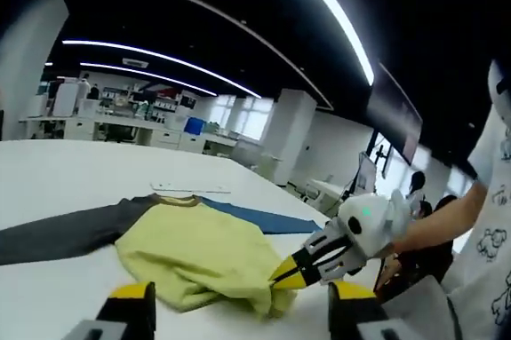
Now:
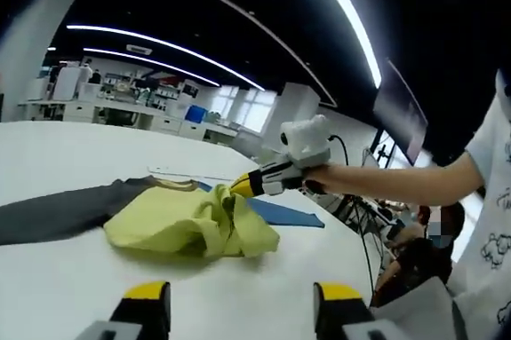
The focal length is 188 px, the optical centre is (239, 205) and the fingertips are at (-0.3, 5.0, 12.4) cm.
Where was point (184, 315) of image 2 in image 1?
[189, 333]
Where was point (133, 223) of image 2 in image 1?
[142, 240]
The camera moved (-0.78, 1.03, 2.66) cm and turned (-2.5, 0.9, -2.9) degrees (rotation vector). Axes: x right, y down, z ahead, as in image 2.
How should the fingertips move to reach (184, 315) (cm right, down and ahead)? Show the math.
In image 1: (189, 333)
Lens distortion: too large to triangulate
Depth ≈ 17.7 cm
Right of the camera ≈ -6.1 cm
Down from the camera ≈ 12.3 cm
Offset = (right, down, depth) − fingertips = (-6.1, 12.3, 17.7) − (-0.3, 5.0, 12.4) = (-5.8, 7.3, 5.3) cm
Between the fingers? no
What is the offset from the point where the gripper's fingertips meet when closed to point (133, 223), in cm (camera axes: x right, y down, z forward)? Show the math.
In image 1: (142, 240)
Lens distortion: too large to triangulate
Depth ≈ 26.4 cm
Right of the camera ≈ -16.8 cm
Down from the camera ≈ 2.9 cm
Offset = (right, down, depth) − fingertips = (-16.8, 2.9, 26.4) − (-0.3, 5.0, 12.4) = (-16.5, -2.1, 14.0) cm
Between the fingers? no
